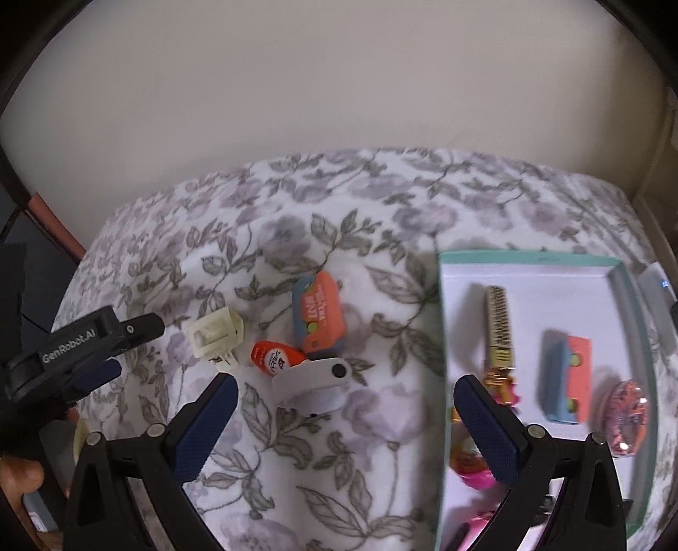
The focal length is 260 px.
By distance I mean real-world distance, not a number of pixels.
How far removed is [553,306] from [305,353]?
0.724 feet

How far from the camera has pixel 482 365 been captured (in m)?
0.17

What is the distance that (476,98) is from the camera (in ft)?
0.81

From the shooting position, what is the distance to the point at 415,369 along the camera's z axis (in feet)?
0.61

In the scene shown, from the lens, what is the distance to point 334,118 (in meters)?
0.32

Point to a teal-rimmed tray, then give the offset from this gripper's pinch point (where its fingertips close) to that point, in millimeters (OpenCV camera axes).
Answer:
(530, 257), offset (163, -73, 56)

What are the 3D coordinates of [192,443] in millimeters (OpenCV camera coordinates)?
(-50, 48, 66)

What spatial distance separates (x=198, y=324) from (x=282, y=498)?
16.6cm

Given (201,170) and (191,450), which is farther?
(201,170)

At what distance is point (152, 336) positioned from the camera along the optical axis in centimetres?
13.9

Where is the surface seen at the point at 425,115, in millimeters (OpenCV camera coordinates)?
(116, -261, 292)

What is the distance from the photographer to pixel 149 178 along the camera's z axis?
456 mm

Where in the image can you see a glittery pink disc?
(627, 420)

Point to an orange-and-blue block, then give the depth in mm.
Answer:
[318,313], 204 mm

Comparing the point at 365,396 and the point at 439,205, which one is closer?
the point at 365,396

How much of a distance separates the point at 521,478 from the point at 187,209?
1.639 feet

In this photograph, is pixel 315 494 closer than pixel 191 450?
No

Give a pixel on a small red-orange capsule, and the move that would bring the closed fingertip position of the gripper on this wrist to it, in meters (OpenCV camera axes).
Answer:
(273, 356), offset (-0.054, 0.007, 0.060)

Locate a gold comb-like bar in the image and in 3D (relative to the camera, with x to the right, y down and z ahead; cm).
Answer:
(498,321), at (10.6, 1.6, 15.7)

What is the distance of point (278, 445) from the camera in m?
0.18

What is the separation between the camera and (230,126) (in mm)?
349

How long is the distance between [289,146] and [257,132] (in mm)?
65
